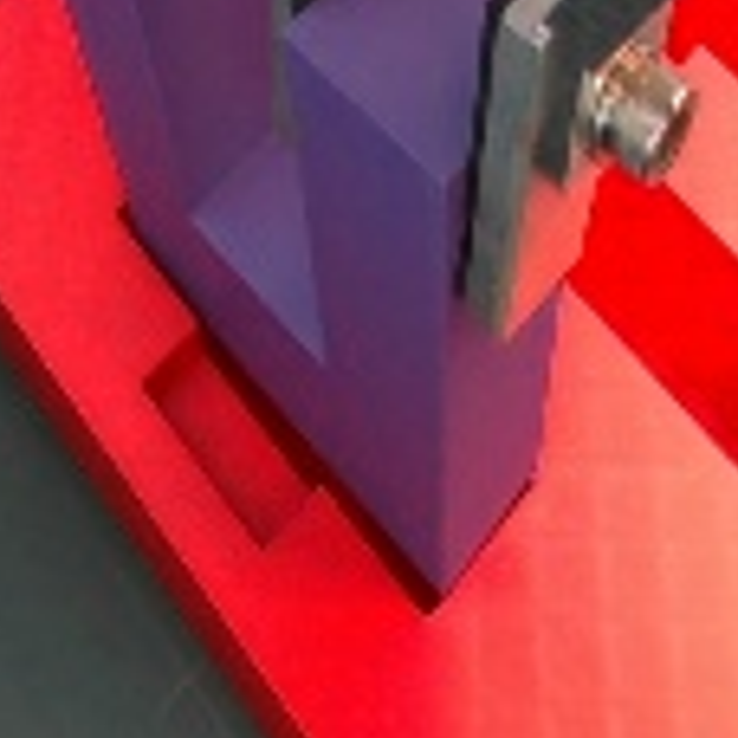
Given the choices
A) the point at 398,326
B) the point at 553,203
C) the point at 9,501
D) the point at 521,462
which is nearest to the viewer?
the point at 553,203

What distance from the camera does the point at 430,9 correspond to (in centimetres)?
13.7

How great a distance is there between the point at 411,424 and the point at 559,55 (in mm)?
72

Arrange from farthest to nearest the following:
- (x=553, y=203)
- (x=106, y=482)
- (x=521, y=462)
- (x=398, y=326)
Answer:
(x=106, y=482) > (x=521, y=462) > (x=398, y=326) > (x=553, y=203)

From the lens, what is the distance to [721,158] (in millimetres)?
251

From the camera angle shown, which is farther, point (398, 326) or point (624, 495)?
point (624, 495)

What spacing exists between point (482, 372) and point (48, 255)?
11.8 cm

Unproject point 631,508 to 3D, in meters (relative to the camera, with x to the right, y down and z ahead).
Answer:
(0.056, 0.022, 0.217)

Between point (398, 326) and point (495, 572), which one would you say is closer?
point (398, 326)

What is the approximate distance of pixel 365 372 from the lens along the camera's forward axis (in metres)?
0.176

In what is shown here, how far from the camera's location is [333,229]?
0.517 feet

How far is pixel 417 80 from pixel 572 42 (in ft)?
0.089

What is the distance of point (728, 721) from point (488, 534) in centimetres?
5.5

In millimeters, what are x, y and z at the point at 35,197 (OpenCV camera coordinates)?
(-79, -31, 240)

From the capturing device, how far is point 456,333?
0.149 metres

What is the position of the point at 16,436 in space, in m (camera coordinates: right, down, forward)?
(-0.096, 0.014, 0.275)

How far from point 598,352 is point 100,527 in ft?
0.435

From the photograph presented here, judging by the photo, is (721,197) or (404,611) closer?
(404,611)

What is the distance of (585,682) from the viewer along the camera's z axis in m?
0.203

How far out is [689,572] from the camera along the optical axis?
212 mm

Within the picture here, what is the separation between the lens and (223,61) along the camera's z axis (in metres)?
0.198

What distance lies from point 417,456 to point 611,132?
2.94 inches

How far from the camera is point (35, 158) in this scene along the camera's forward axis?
0.244 metres
